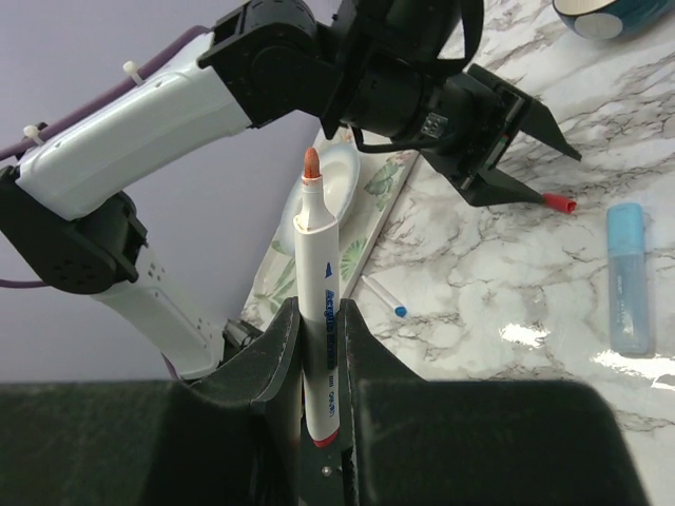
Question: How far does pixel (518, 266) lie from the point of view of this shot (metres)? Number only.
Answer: 0.399

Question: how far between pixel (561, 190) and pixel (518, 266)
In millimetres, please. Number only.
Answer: 84

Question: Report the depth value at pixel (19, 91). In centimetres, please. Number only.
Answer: 66.2

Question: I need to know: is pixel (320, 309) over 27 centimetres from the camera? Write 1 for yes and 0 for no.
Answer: 0

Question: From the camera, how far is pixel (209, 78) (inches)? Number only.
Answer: 10.3

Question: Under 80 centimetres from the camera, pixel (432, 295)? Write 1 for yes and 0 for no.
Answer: 1

